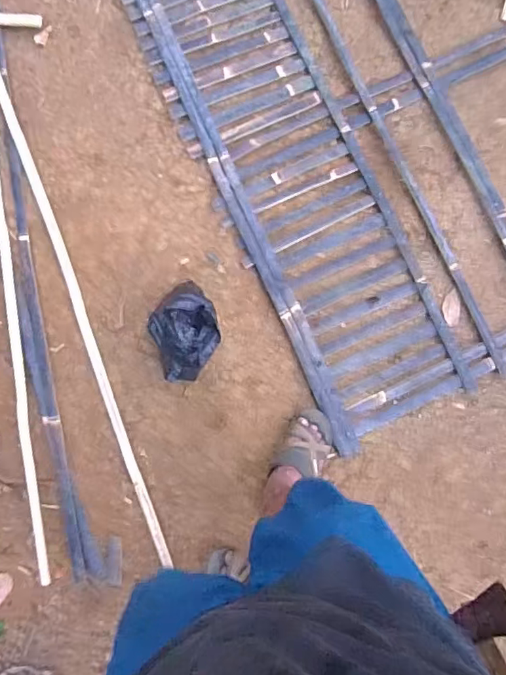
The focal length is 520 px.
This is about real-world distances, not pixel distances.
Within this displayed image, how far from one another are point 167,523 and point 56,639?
372 mm

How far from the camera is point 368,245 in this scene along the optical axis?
4.188ft

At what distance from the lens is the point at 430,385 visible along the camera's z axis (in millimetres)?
1257

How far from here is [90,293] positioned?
1.26 metres

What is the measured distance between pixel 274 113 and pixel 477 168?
1.769 feet

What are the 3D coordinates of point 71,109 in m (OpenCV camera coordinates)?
(-0.458, -0.579, 1.307)

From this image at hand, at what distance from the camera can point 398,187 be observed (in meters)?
1.29

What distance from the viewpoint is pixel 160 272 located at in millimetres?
1281

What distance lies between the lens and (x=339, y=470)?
48.75 inches

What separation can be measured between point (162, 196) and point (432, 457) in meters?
0.92

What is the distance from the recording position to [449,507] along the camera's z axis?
1.23 m

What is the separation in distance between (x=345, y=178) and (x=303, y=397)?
559mm

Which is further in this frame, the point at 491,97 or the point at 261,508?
the point at 491,97

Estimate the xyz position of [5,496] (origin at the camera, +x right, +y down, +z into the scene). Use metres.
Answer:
(-0.574, 0.367, 1.254)

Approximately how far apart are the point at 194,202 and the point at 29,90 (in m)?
0.50

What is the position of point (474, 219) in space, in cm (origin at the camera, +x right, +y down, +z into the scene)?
(56.0, -30.1, 128.7)

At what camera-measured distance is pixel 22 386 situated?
1.22 m

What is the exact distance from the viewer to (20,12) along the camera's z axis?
1.28 meters

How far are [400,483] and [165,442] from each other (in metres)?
0.56

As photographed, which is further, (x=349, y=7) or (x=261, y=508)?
(x=349, y=7)
